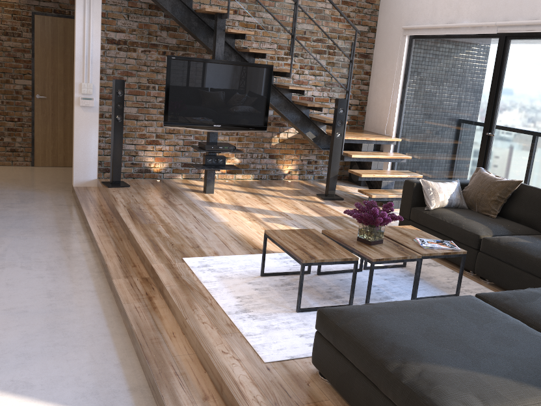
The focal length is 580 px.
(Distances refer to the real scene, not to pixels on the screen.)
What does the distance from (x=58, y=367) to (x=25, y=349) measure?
295 millimetres

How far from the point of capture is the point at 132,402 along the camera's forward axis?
289 cm

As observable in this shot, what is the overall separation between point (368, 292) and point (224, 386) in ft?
4.37

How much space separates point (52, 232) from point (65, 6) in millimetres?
3978

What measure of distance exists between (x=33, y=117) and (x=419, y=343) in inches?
280

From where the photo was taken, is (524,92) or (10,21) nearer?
(524,92)

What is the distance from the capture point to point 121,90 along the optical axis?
641cm

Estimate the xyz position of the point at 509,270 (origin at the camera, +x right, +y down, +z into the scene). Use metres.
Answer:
(1.77, 0.50, 4.29)

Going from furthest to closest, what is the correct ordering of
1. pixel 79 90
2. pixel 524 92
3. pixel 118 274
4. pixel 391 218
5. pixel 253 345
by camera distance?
pixel 79 90, pixel 524 92, pixel 118 274, pixel 391 218, pixel 253 345

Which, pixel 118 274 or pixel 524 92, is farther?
pixel 524 92

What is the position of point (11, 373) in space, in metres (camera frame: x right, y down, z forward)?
(-1.37, 0.90, 3.04)

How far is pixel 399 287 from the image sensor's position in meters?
4.24

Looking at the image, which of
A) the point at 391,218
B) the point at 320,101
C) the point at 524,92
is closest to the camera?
the point at 391,218

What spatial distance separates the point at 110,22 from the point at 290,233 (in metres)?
3.88

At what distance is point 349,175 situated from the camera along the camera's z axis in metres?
8.27

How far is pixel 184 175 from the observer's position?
736 cm

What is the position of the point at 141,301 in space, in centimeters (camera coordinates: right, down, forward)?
(-86, 66, 383)

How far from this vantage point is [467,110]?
6470 mm

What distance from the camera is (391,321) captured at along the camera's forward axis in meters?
2.71

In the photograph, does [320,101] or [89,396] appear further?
[320,101]

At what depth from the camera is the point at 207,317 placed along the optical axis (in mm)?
3453

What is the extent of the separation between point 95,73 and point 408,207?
12.6ft

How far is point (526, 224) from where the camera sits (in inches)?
197
